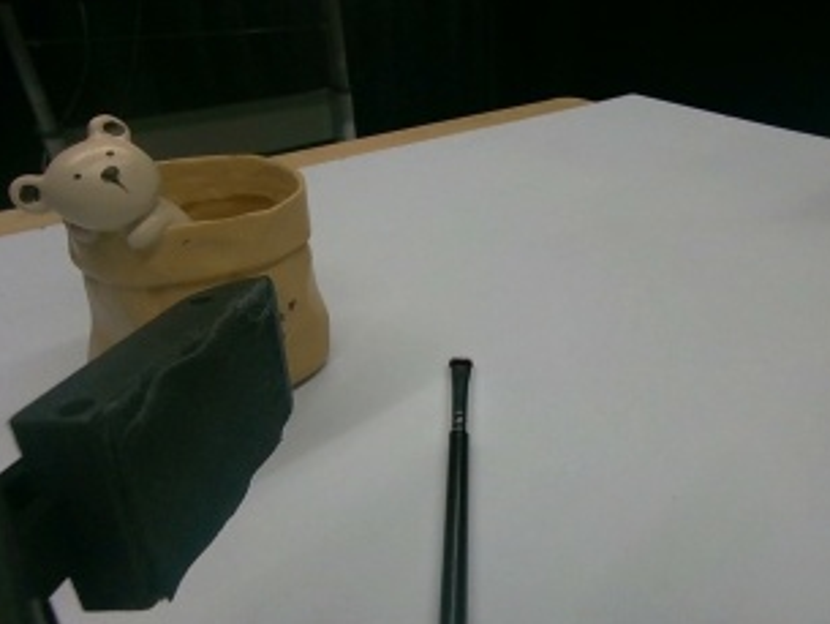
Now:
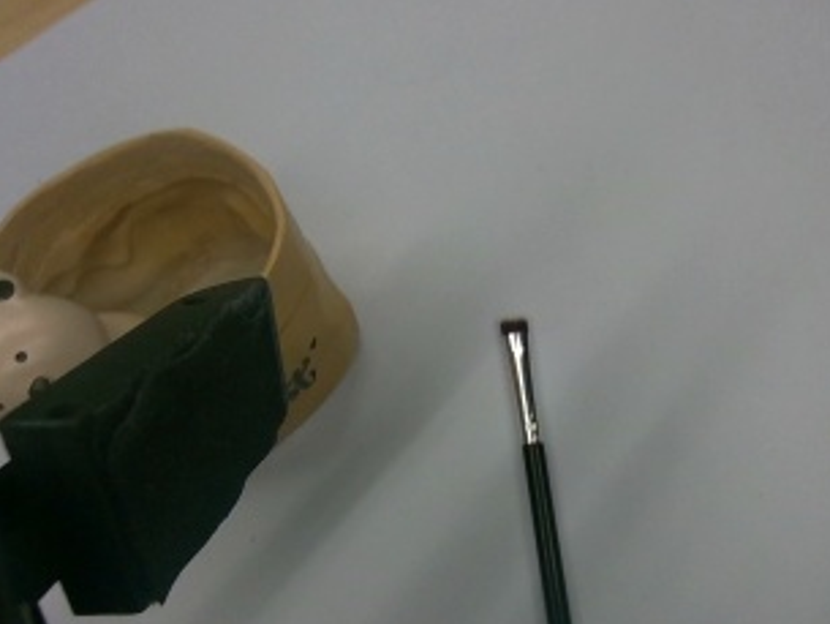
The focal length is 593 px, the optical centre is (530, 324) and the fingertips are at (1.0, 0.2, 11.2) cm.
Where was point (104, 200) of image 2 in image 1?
[178, 191]
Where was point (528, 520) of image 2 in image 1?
[442, 499]
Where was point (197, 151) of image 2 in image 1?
[258, 169]
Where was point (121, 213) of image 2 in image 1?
[186, 207]
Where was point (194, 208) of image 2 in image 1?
[236, 218]
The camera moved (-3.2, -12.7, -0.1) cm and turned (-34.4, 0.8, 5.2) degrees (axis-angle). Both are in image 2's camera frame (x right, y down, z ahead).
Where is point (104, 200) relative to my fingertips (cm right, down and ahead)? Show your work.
Same point in image 1: (178, 191)
Lens distortion: small
With the camera's turn undone = (178, 191) rotated by (34.4, -0.8, -5.2) degrees = (-15, -259)
Parallax in y = -259 − 200 = -459 px
Pixels from centre = -259 − 324 = -583 px
Depth = (focal length × move down − pixels from centre × move ahead) ÷ parallax = (593 × (-12.7) − (-583) × (-0.1)) ÷ (-459) = (-7531.1 − 58.3) ÷ (-459) = -7589.4 ÷ (-459) = 16.5 cm
Right of the camera ≈ -12.0 cm
Down from the camera ≈ -3.5 cm
From the fingertips = (right, down, depth) − fingertips = (-12.0, -3.5, 16.5) − (1.0, 0.2, 11.2) = (-13.0, -3.7, 5.3) cm
Would closing now pinch that exact spot? no
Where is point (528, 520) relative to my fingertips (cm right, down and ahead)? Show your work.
Same point in image 1: (442, 499)
Lens distortion: small
With the camera's turn undone = (442, 499) rotated by (34.4, -0.8, -5.2) degrees = (433, 140)
Parallax in y = 140 − 520 = -380 px
Pixels from centre = 140 − 324 = -184 px
Depth = (focal length × move down − pixels from centre × move ahead) ÷ parallax = (593 × (-12.7) − (-184) × (-0.1)) ÷ (-380) = (-7531.1 − 18.4) ÷ (-380) = -7549.5 ÷ (-380) = 19.9 cm
Right of the camera = (x − centre x) × depth ÷ focal length = (528 − 530) × 19.9 ÷ 593 = -0.1 cm
Down from the camera = (y − centre y) × depth ÷ focal length = (520 − 324) × 19.9 ÷ 593 = 6.6 cm
From the fingertips = (right, down, depth) − fingertips = (-0.1, 6.6, 19.9) − (1.0, 0.2, 11.2) = (-1.1, 6.4, 8.7) cm
Would closing now pinch that exact spot? no
